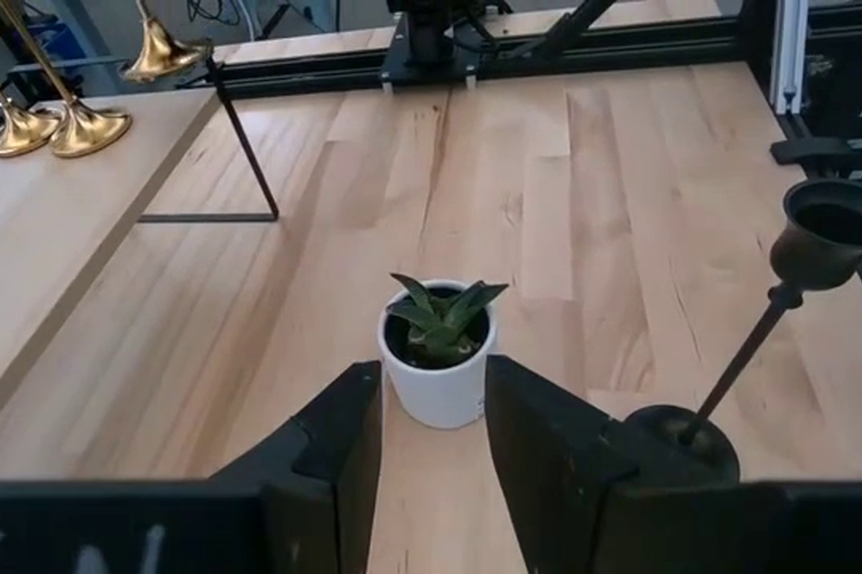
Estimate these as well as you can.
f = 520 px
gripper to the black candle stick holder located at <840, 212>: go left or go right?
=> Right
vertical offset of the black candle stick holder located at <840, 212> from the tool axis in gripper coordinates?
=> 2.3 cm up
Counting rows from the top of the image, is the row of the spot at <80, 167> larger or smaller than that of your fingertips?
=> Smaller
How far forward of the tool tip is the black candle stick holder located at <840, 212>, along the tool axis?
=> Approximately 7.1 cm
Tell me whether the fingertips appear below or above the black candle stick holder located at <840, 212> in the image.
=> Below
